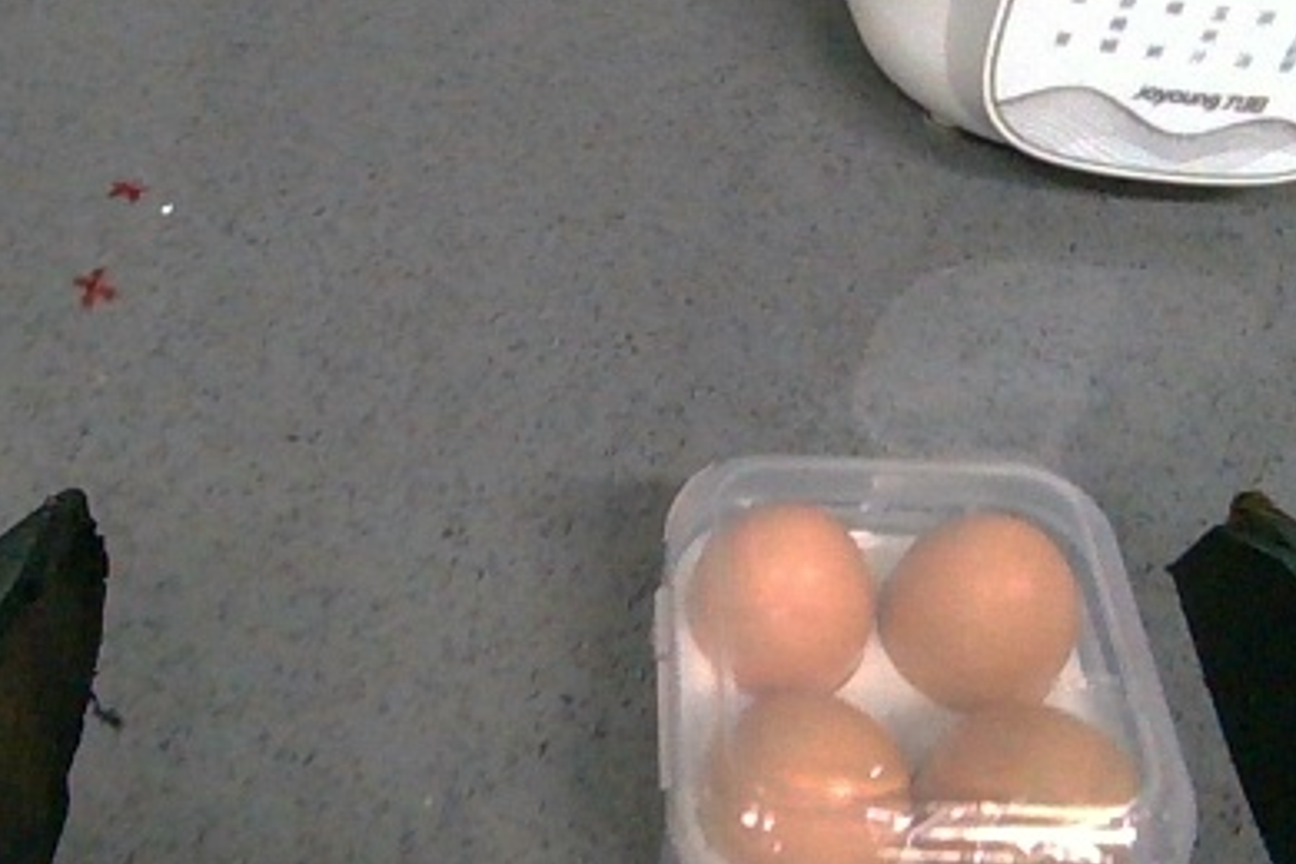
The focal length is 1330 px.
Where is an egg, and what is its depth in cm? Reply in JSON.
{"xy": [978, 606], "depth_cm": 28.8}
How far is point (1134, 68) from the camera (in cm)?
44.0
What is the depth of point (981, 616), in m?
0.287
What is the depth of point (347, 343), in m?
0.403
